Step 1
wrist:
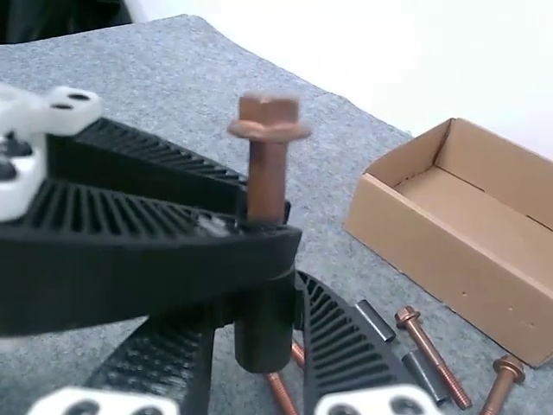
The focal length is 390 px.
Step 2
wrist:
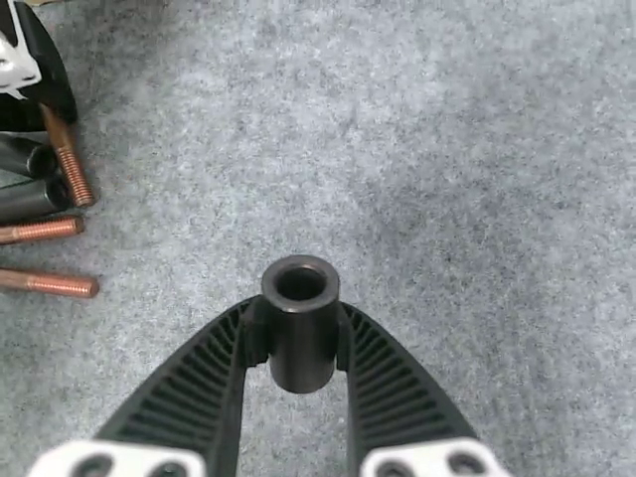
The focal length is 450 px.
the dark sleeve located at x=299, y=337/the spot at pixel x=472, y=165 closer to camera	The dark sleeve located at x=299, y=337
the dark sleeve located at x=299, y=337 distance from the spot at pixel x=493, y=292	0.123 metres
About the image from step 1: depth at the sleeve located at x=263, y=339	0.124 metres
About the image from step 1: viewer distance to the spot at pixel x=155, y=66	0.564 metres
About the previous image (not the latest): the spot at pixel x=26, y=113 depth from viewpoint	0.091 metres
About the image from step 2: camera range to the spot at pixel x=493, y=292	0.205 metres
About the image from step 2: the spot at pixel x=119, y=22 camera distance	0.239 metres
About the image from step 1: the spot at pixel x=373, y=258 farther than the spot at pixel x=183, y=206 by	0.249 metres
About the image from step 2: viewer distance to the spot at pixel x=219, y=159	0.224 metres
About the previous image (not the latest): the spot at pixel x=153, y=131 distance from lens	0.445 metres
